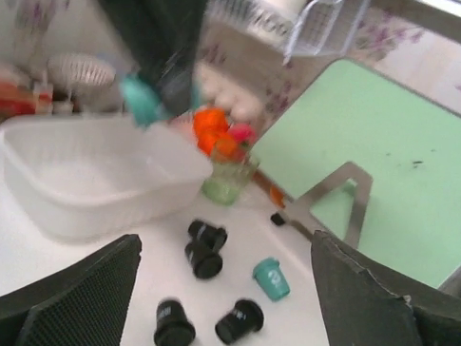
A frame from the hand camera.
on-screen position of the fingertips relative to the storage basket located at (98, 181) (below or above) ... Below.
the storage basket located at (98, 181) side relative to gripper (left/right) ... Left.
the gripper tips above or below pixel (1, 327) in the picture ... Above.
